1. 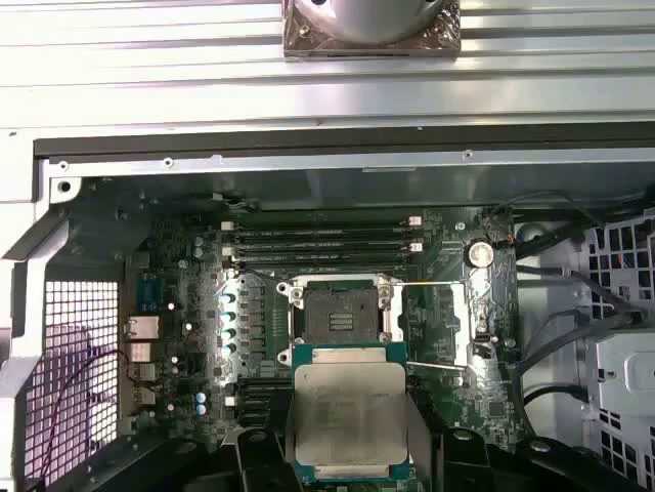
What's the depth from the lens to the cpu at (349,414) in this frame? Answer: 157 mm.
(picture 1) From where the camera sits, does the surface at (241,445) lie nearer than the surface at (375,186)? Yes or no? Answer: Yes.
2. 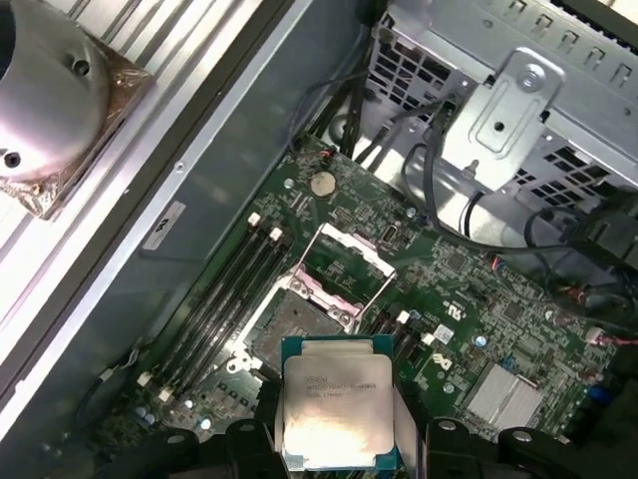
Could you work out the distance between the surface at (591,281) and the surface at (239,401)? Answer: 285 mm.
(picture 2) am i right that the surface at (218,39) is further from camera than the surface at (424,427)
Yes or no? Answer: Yes.
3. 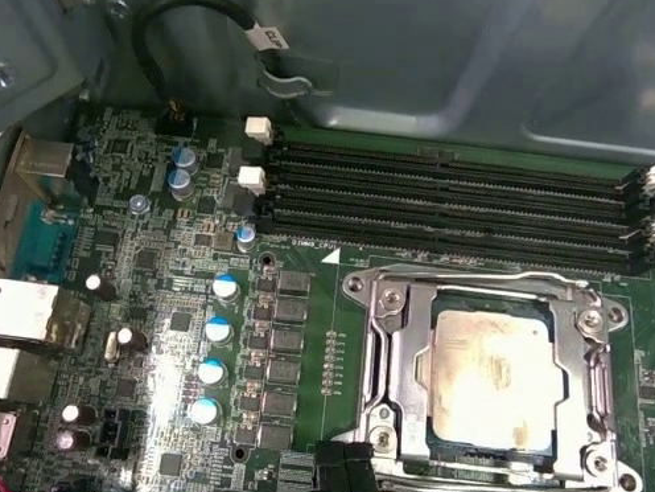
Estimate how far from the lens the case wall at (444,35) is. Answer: 164 mm.
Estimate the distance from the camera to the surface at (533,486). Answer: 166 mm.
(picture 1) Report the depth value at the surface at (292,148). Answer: 186 mm.
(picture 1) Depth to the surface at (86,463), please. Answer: 253 mm.
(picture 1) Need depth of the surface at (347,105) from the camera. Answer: 364 mm.
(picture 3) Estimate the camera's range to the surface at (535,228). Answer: 197 mm.
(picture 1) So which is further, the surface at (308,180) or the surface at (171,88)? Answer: The surface at (171,88).
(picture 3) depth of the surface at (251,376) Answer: 172 mm.
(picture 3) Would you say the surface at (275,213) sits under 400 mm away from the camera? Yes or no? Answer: Yes.
